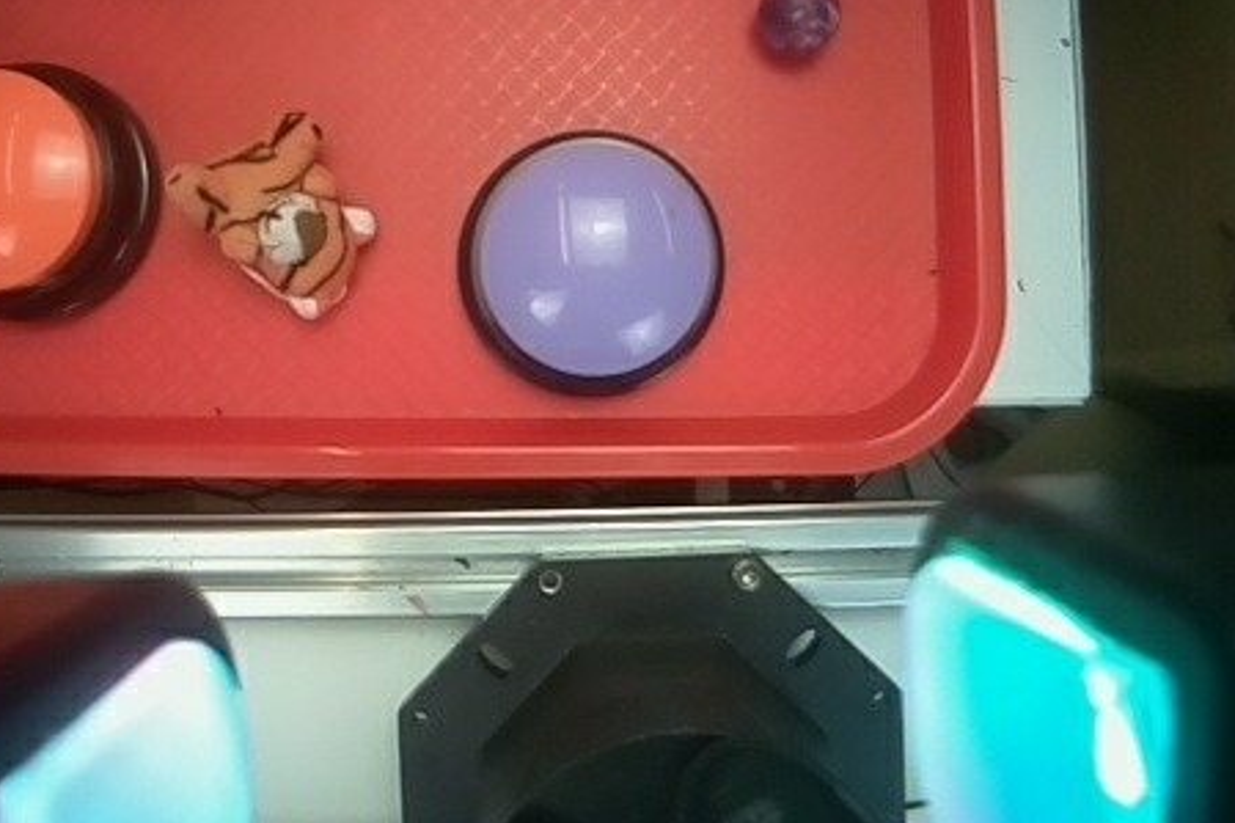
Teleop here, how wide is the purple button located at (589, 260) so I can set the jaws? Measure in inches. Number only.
3.2
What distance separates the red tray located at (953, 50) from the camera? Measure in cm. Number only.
31.2
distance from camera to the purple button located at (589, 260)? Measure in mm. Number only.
282
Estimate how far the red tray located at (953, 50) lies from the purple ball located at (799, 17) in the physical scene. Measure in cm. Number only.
6.1
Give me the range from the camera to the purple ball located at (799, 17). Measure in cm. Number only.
29.4
